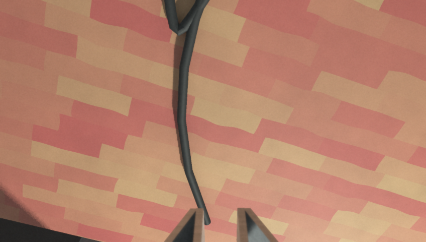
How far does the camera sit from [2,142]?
10.35 inches

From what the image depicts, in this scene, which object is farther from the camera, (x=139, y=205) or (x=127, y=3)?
(x=139, y=205)

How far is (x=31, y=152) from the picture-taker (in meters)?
0.27

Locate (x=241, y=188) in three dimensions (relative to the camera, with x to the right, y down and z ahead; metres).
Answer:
(0.025, 0.058, 0.282)

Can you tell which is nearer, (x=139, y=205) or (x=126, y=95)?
(x=126, y=95)

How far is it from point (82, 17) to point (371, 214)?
11.22 inches

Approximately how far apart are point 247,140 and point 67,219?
18.5 cm

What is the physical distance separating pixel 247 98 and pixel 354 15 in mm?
88

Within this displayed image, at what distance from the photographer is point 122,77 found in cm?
23.4

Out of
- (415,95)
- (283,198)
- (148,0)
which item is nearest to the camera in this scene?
(148,0)

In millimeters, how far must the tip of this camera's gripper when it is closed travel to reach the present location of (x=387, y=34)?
186

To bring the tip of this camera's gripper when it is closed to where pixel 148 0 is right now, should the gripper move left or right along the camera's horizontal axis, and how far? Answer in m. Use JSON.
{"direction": "left", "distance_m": 0.044}

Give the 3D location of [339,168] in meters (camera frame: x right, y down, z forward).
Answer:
(0.104, 0.039, 0.269)

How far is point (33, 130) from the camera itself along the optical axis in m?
0.26

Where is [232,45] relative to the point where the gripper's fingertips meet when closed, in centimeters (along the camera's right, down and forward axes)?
(1.1, -8.1, 12.6)

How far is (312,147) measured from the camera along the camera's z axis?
260mm

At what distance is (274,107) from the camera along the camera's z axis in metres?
0.24

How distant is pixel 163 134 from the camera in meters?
0.26

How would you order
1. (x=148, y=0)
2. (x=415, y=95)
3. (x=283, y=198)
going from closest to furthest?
(x=148, y=0) → (x=415, y=95) → (x=283, y=198)

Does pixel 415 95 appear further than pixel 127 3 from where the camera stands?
Yes

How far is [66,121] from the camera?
252mm

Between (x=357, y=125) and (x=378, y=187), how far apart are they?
0.07 meters

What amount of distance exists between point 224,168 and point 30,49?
0.17 meters

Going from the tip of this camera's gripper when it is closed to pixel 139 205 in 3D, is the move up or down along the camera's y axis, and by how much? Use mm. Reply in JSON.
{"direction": "down", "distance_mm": 46}

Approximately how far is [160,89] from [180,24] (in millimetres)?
51

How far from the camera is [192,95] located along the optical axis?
0.785ft

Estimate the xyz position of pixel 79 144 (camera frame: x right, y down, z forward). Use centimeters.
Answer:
(-10.7, 1.9, 26.3)
